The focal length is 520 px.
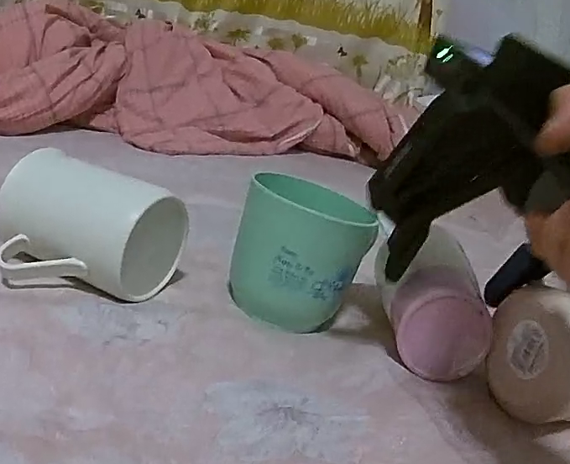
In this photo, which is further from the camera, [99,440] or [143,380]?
[143,380]

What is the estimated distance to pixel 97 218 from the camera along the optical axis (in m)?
0.335

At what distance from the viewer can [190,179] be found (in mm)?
796

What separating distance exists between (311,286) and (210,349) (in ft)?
0.329

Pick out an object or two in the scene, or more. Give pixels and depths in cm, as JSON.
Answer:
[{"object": "white mug", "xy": [92, 233], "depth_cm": 33.4}, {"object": "pink cup", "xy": [554, 359], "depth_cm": 29.9}, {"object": "green cup", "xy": [298, 266], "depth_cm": 37.4}, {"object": "pink blanket", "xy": [59, 73], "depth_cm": 102.0}]

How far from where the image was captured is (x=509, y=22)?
5.633 feet

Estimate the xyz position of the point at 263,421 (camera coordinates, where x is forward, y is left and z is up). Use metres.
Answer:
(0.252, 0.009, -0.096)

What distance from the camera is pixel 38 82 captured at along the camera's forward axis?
983 mm

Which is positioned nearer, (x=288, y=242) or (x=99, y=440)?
(x=99, y=440)

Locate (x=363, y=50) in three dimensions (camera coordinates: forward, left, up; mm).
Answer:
(1545, -268, 571)

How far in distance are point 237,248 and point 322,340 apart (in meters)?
0.096

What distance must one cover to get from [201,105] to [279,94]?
22.0cm

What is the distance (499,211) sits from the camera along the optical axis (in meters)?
1.189

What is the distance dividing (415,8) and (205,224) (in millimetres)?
1294

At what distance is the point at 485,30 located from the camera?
1700mm

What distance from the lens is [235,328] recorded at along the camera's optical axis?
35.0cm

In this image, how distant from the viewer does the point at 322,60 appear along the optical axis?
154.9 centimetres

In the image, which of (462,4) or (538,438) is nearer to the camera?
(538,438)
